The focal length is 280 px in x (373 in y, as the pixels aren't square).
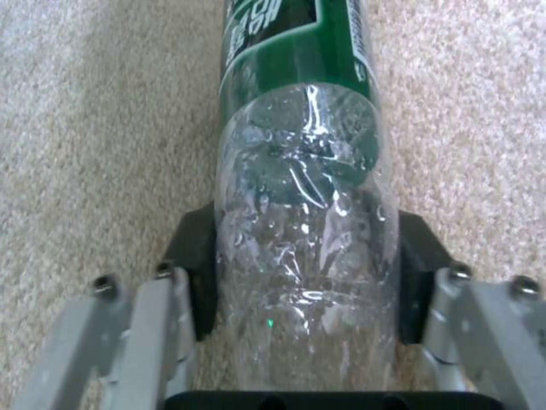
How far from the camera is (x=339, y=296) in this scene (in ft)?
0.28

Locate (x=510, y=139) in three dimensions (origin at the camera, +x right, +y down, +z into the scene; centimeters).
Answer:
(11.9, -2.5, 13.9)

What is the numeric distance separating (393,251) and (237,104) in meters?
0.07

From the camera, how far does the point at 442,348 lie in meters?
0.08

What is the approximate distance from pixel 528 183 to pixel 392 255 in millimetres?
90

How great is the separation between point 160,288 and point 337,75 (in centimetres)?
7.9

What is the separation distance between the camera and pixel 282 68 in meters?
0.10

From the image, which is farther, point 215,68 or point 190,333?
point 215,68

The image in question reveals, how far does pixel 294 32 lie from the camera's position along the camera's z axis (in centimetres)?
9.9

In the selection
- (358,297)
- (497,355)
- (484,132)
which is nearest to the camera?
(497,355)

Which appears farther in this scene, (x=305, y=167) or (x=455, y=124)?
(x=455, y=124)

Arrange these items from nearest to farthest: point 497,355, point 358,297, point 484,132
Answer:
point 497,355 → point 358,297 → point 484,132

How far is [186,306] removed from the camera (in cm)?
8.6

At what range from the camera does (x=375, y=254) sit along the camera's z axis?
0.303 ft

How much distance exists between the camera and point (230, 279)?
9.5 cm

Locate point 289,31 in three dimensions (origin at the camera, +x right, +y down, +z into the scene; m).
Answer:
(0.006, -0.047, 0.100)

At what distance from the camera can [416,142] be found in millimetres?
145

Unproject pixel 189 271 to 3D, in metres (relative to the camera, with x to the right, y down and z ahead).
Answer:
(-0.027, 0.016, 0.089)

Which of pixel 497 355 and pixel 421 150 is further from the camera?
pixel 421 150

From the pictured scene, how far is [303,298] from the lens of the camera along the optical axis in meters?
0.09

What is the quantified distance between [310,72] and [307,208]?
0.119ft

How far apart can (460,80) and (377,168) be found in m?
0.10

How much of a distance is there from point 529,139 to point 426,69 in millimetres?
56
